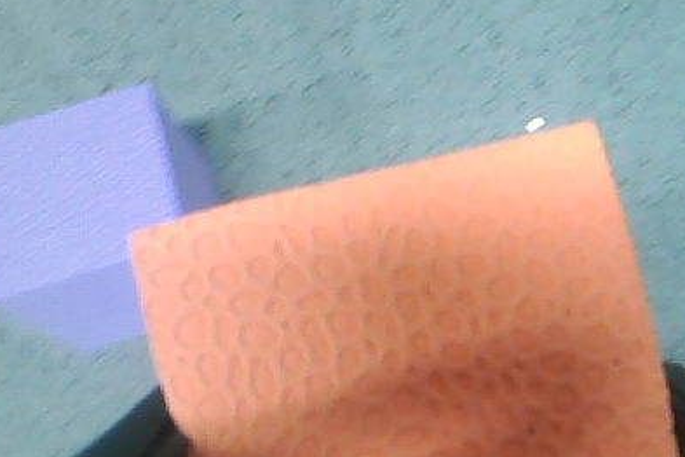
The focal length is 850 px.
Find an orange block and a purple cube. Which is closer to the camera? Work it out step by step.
Orange block: at (408, 361), depth ≈ 9.7 cm
Purple cube: at (89, 171), depth ≈ 26.3 cm
Comparison: 9.7 < 26.3
Closer: orange block
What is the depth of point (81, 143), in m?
0.268
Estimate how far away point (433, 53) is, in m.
0.339
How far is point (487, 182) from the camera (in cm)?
10.2
